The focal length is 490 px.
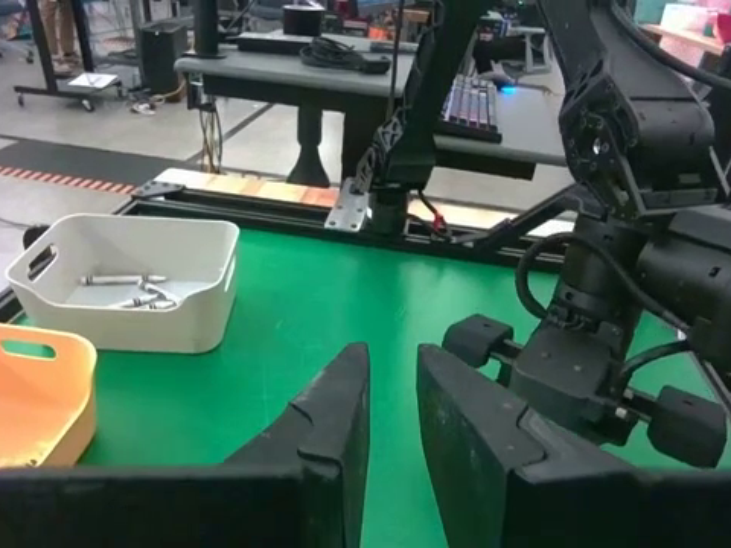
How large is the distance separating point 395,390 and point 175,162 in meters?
2.982

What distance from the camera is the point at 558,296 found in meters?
0.336

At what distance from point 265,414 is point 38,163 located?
3.167 meters

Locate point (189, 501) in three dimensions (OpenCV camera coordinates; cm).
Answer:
(-1.3, 1.6, 3.5)

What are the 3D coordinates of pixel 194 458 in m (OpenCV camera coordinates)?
(-0.135, 0.146, 0.382)

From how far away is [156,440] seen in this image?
392mm

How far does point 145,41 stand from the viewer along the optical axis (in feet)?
12.001

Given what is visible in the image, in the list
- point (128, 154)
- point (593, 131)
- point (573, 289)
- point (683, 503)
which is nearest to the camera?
point (683, 503)

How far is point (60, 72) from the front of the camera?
12.834 ft

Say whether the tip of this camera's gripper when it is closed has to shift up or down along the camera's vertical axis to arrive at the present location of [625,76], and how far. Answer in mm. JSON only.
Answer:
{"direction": "up", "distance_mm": 138}

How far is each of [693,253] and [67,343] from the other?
422 millimetres

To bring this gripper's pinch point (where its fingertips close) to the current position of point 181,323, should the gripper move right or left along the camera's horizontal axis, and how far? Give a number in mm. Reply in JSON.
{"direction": "left", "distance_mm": 178}

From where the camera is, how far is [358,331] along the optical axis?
0.536 m

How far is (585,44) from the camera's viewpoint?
12.54 inches

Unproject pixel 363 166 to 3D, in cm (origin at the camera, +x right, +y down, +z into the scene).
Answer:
(-0.4, -14.7, 67.7)

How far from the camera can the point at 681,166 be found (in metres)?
0.295

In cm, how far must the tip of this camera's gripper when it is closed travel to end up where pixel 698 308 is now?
21.7

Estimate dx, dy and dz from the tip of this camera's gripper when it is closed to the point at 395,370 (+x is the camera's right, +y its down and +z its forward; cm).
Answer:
(2.2, 7.6, 38.0)

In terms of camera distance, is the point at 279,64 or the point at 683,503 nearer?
the point at 683,503

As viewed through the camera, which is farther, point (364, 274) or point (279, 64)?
point (279, 64)

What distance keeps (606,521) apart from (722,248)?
0.263 meters

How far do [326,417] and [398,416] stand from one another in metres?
0.386

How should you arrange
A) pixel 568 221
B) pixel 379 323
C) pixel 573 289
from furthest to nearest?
pixel 568 221, pixel 379 323, pixel 573 289

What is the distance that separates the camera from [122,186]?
8.909 feet

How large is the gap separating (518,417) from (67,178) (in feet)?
10.517

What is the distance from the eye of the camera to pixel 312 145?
2858 mm

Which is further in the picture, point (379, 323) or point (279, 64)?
point (279, 64)
